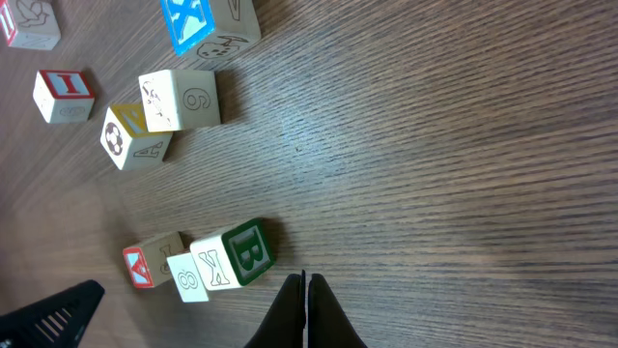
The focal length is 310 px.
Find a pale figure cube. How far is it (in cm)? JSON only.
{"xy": [179, 91], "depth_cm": 15.6}
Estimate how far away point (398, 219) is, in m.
0.135
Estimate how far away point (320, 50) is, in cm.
13.8
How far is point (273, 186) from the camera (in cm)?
17.0
